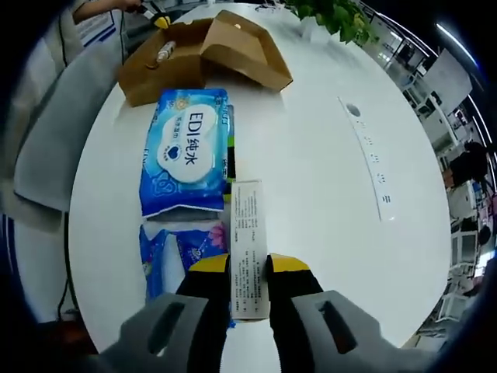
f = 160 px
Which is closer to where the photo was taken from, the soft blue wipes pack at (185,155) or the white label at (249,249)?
The white label.
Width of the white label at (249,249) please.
Roughly 2.7 centimetres.
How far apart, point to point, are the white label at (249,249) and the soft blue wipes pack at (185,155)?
Roughly 12.8 centimetres.
